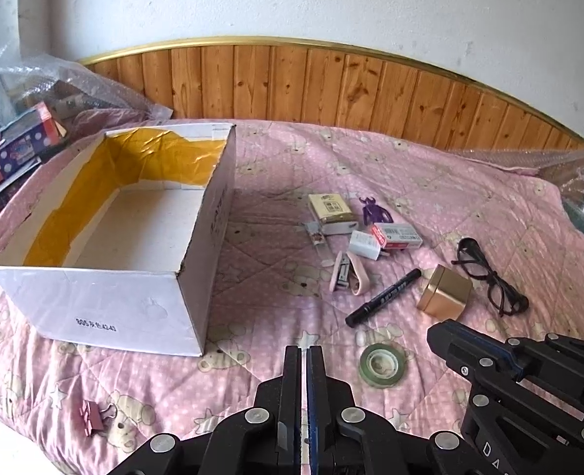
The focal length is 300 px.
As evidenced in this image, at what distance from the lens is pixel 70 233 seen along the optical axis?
341mm

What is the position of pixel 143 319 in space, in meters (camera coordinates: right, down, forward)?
(-0.129, 0.067, 0.233)

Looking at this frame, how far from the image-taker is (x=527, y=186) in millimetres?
672

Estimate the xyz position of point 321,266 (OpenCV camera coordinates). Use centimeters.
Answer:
(3.7, 3.6, 38.5)

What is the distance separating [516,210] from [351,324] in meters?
0.552

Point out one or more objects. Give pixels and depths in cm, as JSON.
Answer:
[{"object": "pink binder clip", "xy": [95, 415], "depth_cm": 20.7}, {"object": "gold tin", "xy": [445, 292], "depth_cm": 30.8}, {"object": "pink stapler", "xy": [350, 272], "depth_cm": 36.8}, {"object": "open white cardboard box", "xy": [107, 295], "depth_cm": 21.1}, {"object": "black marker", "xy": [383, 297], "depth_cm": 33.7}, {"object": "green tape roll", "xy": [383, 364], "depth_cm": 28.2}]

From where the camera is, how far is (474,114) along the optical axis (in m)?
0.666

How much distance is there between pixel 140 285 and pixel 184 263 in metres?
0.038

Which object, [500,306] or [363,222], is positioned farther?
[363,222]

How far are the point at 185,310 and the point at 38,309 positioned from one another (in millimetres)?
179

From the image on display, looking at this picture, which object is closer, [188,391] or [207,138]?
[188,391]

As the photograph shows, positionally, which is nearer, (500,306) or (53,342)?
(53,342)

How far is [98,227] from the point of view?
16.14 inches

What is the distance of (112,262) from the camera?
0.360 meters

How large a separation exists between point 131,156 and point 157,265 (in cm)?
21.2

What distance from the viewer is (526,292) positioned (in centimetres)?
37.4

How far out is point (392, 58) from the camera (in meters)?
0.624

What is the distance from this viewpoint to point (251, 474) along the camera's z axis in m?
0.059
